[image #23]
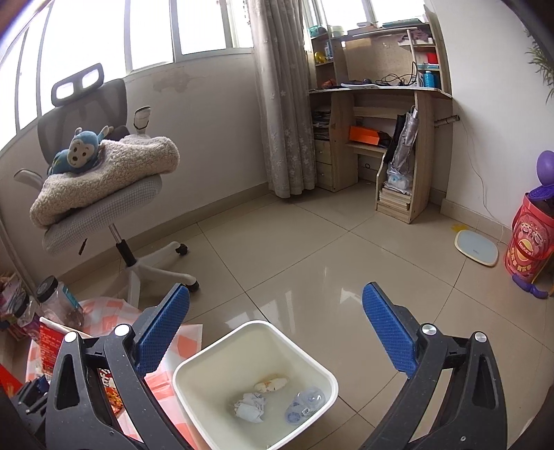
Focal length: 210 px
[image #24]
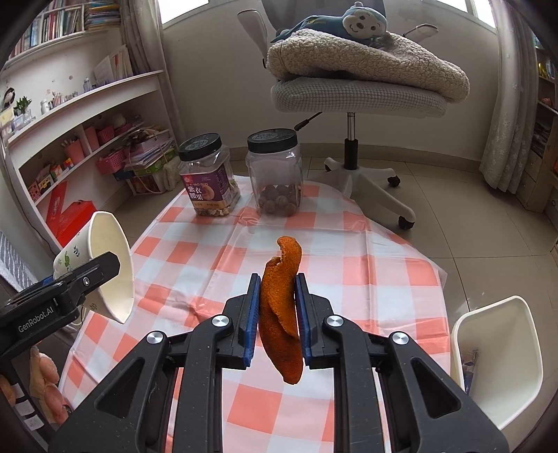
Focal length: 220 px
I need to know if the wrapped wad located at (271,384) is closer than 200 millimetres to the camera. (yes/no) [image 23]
no
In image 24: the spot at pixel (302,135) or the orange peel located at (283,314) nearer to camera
the orange peel located at (283,314)
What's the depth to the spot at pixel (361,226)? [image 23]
1061 millimetres
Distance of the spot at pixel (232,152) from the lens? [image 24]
1338 millimetres
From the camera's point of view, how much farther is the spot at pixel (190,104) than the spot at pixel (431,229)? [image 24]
423 millimetres
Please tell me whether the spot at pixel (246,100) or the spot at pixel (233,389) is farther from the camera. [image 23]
the spot at pixel (246,100)
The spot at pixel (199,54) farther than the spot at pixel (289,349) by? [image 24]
795 millimetres
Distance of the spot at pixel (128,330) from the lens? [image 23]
62 millimetres
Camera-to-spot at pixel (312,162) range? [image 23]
1376 millimetres
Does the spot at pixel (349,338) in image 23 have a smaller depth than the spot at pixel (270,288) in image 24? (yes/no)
no
